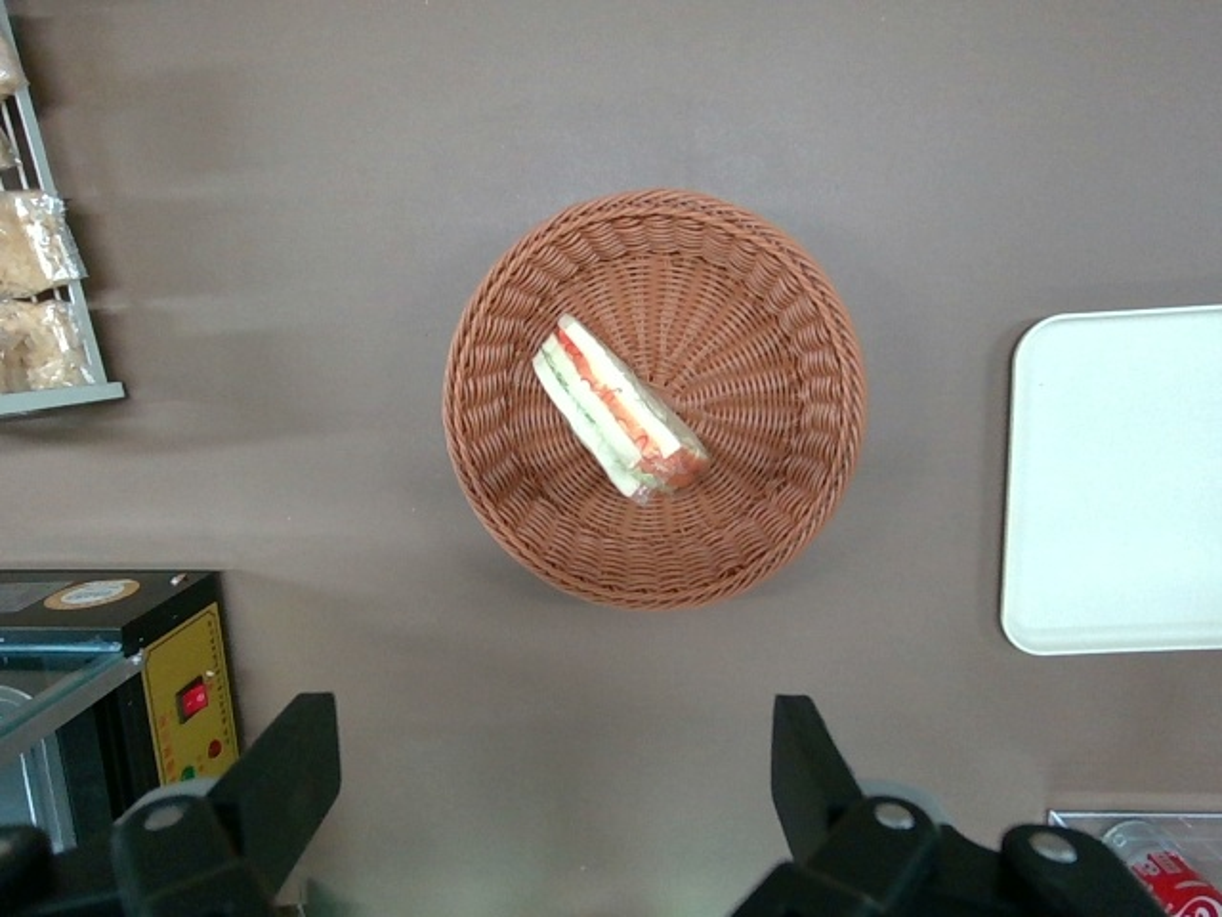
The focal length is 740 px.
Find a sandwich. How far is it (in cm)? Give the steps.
Location: (615, 405)
Edges: (581, 443), (640, 383)
Span in pixels = √((640 - 581)² + (443 - 383)²) = 84 px
Real span ≈ 5.4 cm
Depth = focal length · real span / span in pixels = 740 · 5.4 / 84 = 47.6 cm
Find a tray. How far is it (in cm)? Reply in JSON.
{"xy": [1117, 480], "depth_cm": 56.1}
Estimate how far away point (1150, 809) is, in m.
0.617
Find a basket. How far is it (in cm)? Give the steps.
Location: (764, 308)
Edges: (505, 550), (803, 253)
Span in pixels = √((803 - 505)² + (550 - 253)²) = 421 px
Real span ≈ 29.2 cm
Depth = focal length · real span / span in pixels = 740 · 29.2 / 421 = 51.3 cm
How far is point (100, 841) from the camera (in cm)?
10.5
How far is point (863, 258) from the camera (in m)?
0.541
